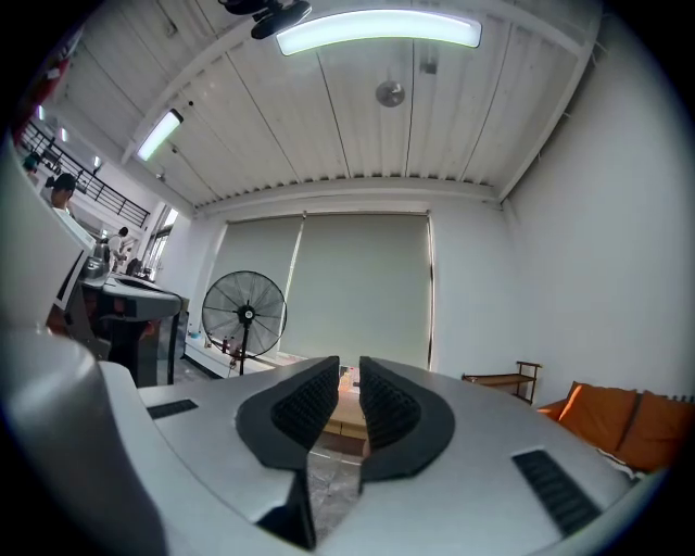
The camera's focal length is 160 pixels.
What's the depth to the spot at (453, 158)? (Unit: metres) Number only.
1.42
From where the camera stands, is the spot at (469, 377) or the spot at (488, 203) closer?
spot at (469, 377)
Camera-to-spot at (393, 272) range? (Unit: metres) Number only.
1.84
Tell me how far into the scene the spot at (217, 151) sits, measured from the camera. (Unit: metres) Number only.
1.52
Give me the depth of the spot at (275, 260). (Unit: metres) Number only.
2.17
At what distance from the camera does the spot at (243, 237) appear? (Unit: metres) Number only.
2.43
